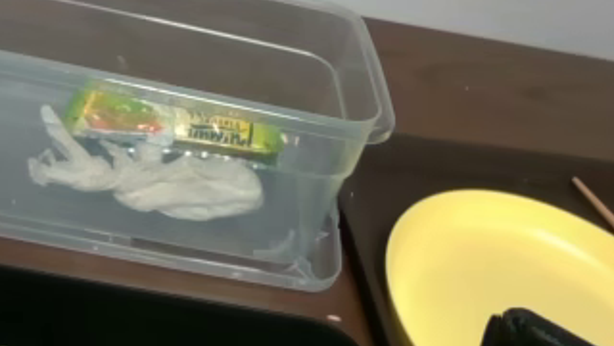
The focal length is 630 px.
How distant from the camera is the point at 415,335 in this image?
316 millimetres

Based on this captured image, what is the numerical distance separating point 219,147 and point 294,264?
0.09 metres

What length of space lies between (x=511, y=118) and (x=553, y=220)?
0.16 m

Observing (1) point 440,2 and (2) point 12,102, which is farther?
(1) point 440,2

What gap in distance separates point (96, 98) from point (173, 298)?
0.286ft

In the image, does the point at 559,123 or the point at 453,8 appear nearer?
the point at 559,123

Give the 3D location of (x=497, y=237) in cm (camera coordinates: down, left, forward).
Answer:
(3.7, -11.1, 39.5)

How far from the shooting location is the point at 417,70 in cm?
56.9

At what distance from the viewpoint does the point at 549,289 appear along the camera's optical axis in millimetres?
378

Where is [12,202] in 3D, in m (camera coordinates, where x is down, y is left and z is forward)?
(0.015, 0.143, 0.288)

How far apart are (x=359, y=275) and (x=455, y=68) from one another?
313 mm

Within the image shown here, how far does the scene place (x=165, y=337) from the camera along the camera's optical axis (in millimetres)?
252

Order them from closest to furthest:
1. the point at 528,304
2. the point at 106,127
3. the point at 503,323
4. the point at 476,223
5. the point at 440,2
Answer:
the point at 503,323 < the point at 106,127 < the point at 528,304 < the point at 476,223 < the point at 440,2

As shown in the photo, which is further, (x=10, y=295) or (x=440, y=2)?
(x=440, y=2)

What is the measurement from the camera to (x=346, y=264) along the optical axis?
348 mm

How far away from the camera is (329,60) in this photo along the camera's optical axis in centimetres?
36.8

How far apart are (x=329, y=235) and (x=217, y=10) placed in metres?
0.14

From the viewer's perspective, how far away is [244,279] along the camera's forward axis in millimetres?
315

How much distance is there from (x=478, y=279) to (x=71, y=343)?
221mm

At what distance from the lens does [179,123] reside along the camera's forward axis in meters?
0.26

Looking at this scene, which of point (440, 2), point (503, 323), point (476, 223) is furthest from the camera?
point (440, 2)

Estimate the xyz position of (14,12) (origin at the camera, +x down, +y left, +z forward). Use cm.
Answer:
(-9.7, 17.8, 35.2)

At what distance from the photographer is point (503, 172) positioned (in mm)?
462
